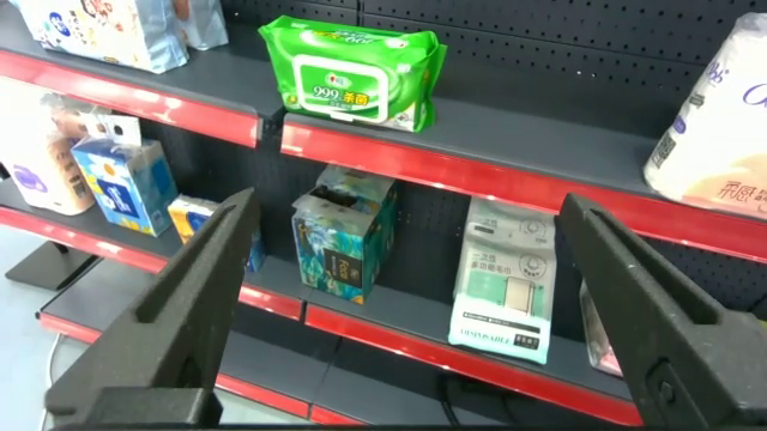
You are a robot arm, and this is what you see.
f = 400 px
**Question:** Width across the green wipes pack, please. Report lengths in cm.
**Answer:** 10.7 centimeters

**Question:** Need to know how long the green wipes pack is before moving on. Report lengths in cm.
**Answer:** 18.6 centimeters

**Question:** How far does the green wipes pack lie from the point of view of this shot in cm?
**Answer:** 42.5 centimeters

